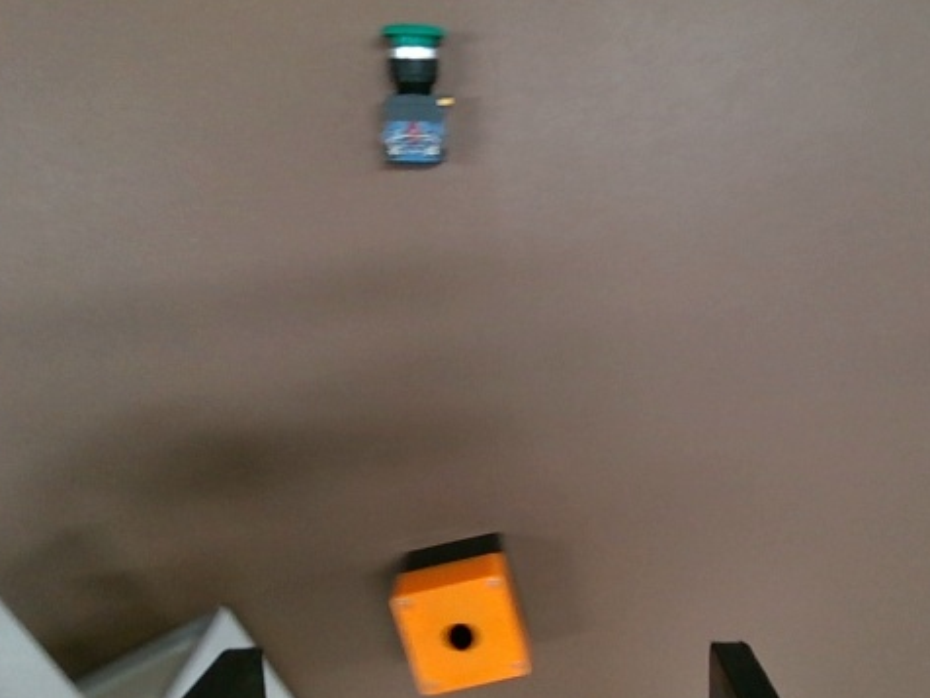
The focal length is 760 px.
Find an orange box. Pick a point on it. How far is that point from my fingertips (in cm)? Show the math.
Where the fingertips would meet: at (488, 657), depth ~ 16.4 cm
Orange box: at (452, 599), depth ~ 49.7 cm
Forward = object depth - fingertip depth = 49.7 - 16.4 = 33.3 cm
Right of the fingertips ~ -4.5 cm
Down from the fingertips ~ 8.3 cm
Distance = sqrt(forward**2 + right**2 + down**2) = sqrt(33.3**2 + (-4.5)**2 + 8.3**2) = 34.6 cm
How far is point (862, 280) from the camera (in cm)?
50.7
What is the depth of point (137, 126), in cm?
46.9
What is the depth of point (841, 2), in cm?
46.1
